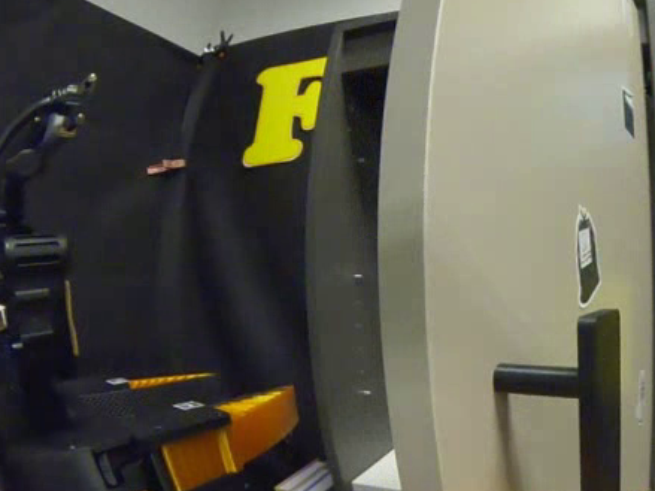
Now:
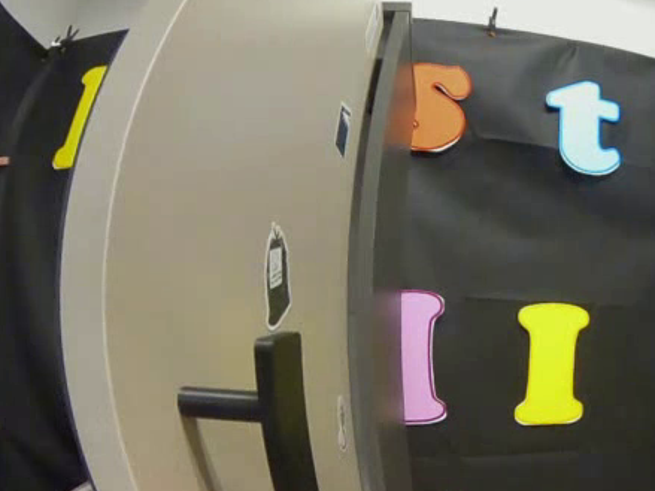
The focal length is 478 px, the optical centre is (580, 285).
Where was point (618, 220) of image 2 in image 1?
out of view
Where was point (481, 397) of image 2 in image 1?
out of view
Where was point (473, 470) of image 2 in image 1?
out of view
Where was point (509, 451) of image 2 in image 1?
out of view
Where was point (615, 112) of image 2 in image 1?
out of view
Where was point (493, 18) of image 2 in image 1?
out of view
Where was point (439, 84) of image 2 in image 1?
hidden
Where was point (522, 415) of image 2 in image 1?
out of view
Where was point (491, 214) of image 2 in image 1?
out of view
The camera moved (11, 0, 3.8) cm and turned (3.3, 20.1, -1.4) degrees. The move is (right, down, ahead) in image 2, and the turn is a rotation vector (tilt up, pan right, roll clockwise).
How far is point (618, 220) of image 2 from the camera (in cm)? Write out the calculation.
Same point in image 1: out of view, so can't triangulate
Depth by eye ~ 100.3 cm
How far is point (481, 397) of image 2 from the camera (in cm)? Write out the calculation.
Same point in image 1: out of view, so can't triangulate
Depth by eye ~ 90.1 cm
